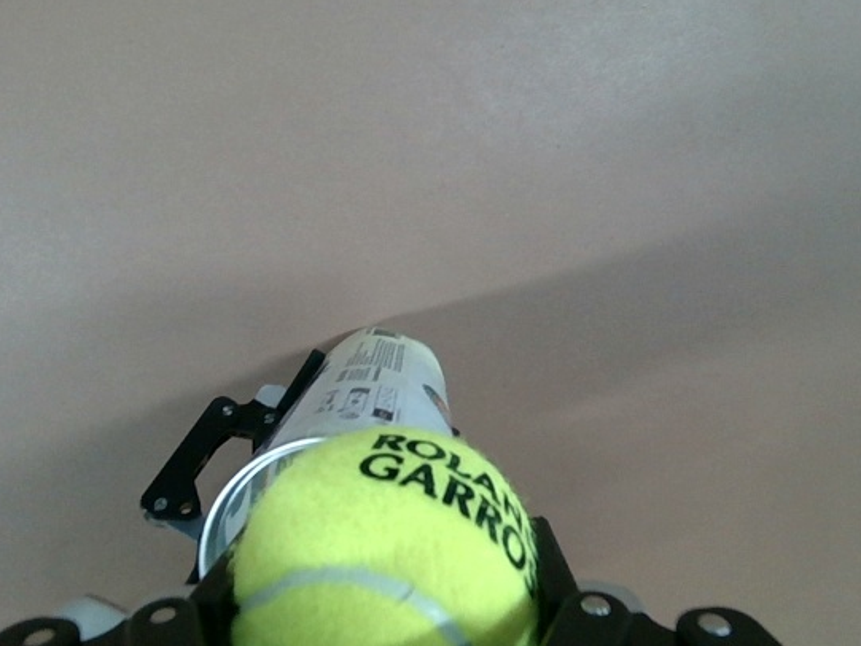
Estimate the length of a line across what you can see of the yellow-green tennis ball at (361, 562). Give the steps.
True span ≈ 6.2 cm
Edge pixels: (233, 562), (535, 562)
Span in the image = 535 - 233 = 302 px
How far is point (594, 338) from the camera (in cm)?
37.7
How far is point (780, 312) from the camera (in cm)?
38.7
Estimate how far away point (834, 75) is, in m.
0.360
